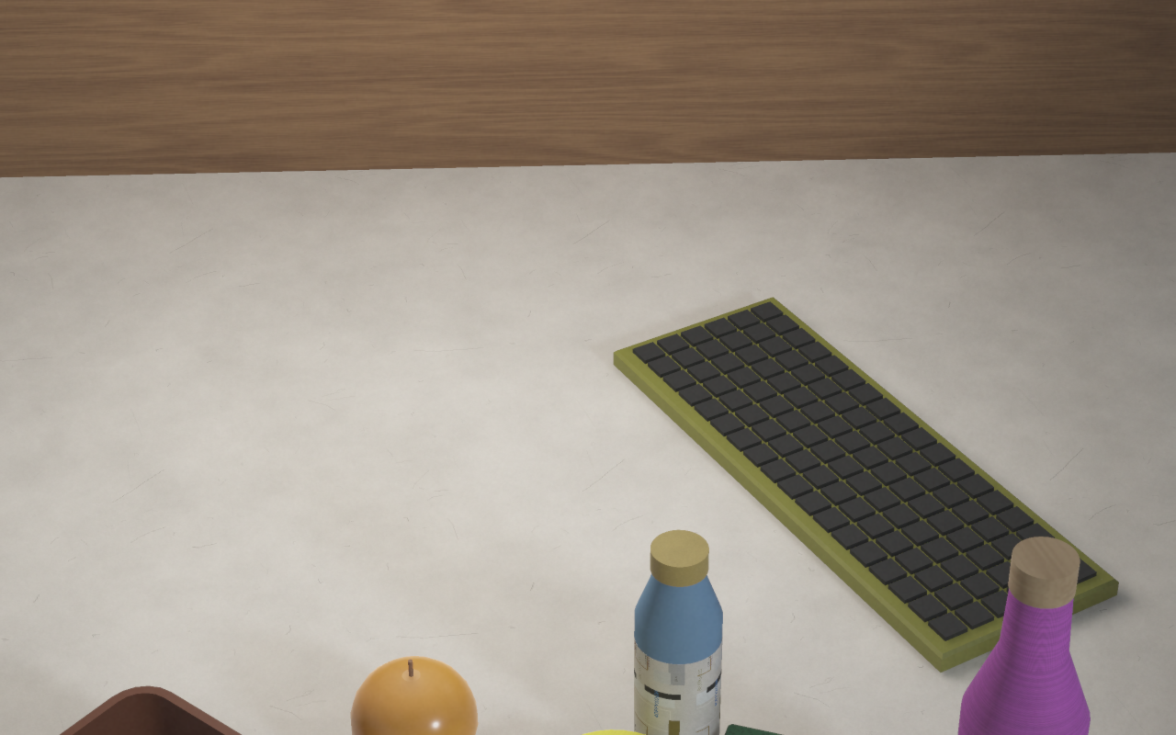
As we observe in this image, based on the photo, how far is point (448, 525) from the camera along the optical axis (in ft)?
4.711

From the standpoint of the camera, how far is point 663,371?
1540 mm

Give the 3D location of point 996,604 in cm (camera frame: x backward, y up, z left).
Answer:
(-134.5, -13.6, -23.5)

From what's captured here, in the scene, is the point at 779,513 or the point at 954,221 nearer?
the point at 779,513

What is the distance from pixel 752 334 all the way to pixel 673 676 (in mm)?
415

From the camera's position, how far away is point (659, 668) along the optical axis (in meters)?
1.207

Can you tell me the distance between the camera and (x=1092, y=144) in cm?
180.0

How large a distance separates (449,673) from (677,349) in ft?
1.278

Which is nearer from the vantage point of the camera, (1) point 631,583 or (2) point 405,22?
(1) point 631,583

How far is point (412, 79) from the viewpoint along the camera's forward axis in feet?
5.751

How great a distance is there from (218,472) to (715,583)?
0.330 meters

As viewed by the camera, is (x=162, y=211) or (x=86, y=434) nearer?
(x=86, y=434)

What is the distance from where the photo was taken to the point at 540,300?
5.389ft

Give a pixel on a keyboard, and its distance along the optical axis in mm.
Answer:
(851, 474), 1449 mm

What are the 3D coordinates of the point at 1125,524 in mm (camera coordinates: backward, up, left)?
(-1431, -96, -330)

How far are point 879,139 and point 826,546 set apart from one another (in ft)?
1.621

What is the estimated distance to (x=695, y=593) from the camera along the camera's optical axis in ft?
3.901

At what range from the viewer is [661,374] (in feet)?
5.045
